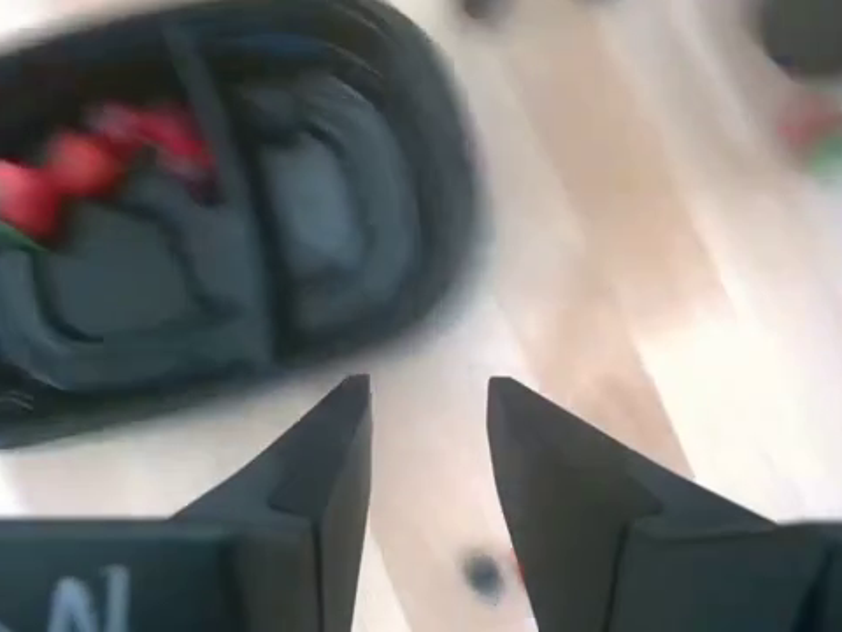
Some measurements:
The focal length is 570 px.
Self-check: in my camera frame, up or down to aim at the strawberry at (81, 160)?
[A] up [B] down
-> [A] up
In the left-right direction, how far is the strawberry at (81, 160) from the fingers?
[A] left 0.142 m [B] right 0.142 m
-> [A] left 0.142 m
If the gripper moves 0.2 m in the direction it points, is it still short of the strawberry at (81, 160), or not?
[A] Yes [B] No
-> [B] No
